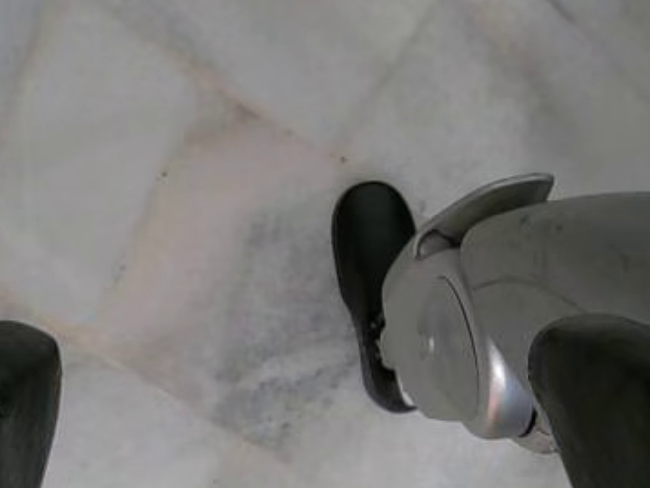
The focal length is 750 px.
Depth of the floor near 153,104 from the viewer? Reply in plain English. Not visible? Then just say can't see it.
Roughly 62.4 centimetres.

